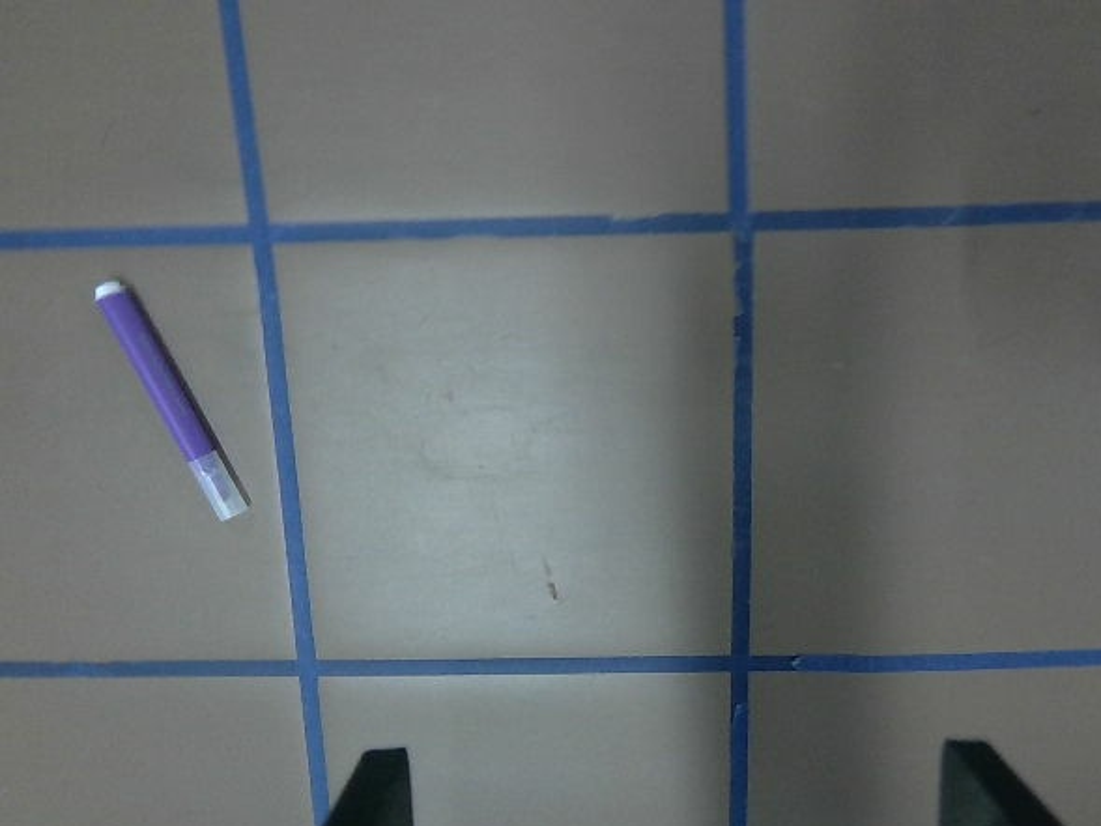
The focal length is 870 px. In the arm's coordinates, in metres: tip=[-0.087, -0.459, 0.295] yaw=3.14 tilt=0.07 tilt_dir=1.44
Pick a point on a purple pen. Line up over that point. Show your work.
Purple pen: at (114, 298)
Where the gripper would land: (635, 458)
Error right in the image: about -0.261 m
Error up in the image: about 0.090 m
Image right, in the arm's axes = (cos(yaw), sin(yaw)) = (cos(3.14), sin(3.14)) = (-1.000, 0.002)
Image up, in the arm's axes = (-sin(yaw), cos(yaw)) = (-0.002, -1.000)
Move = error right * image right + error up * image up = -0.261 * (-1.000, 0.002) + 0.090 * (-0.002, -1.000) = (0.261, -0.091) m
New position = tip + move = (-0.087, -0.459) + (0.261, -0.091) = (0.174, -0.550) m
Length of the move = sqrt(0.261^2 + (-0.091)^2) = 0.276 m
Lined up before moving (within 0.02 m)? 0.276 >= 0.02, so no
